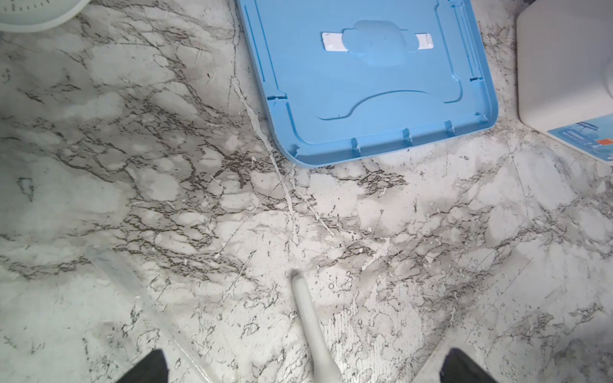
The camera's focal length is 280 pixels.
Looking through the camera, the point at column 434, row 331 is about 310 mm away.
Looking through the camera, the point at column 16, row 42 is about 203 mm away.
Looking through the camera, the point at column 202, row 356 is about 214 mm away.
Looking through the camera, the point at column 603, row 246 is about 489 mm away.
